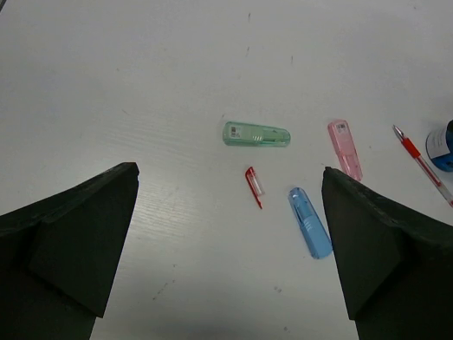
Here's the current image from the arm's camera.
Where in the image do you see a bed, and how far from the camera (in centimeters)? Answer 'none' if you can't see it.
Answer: none
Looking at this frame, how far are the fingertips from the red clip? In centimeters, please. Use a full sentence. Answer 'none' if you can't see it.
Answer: From the end effector fingertips to the red clip it is 26.1 centimeters.
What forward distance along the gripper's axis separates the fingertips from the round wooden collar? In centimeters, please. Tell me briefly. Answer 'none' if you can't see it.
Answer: none
